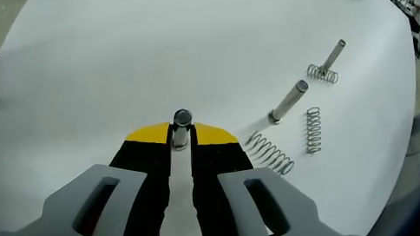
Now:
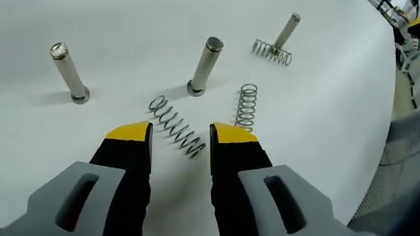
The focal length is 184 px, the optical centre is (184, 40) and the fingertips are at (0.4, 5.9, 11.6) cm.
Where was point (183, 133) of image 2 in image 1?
[278, 159]
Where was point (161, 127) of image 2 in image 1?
[257, 156]
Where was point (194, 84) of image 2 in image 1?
[276, 115]
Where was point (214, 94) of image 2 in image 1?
[288, 120]
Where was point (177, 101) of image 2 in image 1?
[264, 132]
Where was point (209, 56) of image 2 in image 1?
[296, 95]
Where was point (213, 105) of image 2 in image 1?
[288, 129]
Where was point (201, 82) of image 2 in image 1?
[282, 113]
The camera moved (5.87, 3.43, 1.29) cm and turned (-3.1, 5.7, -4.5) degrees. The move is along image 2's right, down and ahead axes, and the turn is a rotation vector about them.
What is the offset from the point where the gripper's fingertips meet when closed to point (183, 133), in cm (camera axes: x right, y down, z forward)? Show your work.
In image 1: (278, 159)
Lens distortion: too large to triangulate
Estimated depth: about 12.8 cm
Right of the camera: about -0.1 cm
Down from the camera: about 7.1 cm
Offset = (right, down, depth) - fingertips = (-0.1, 7.1, 12.8) - (0.4, 5.9, 11.6) = (-0.5, 1.2, 1.2) cm
If I closed now, would that point be between the fingertips? maybe
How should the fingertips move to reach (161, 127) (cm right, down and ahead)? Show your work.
In image 1: (257, 156)
Lens distortion: too large to triangulate
Estimated depth: about 12.8 cm
Right of the camera: about -1.7 cm
Down from the camera: about 6.6 cm
Offset = (right, down, depth) - fingertips = (-1.7, 6.6, 12.8) - (0.4, 5.9, 11.6) = (-2.1, 0.7, 1.2) cm
If I closed now, would that point be between the fingertips? maybe
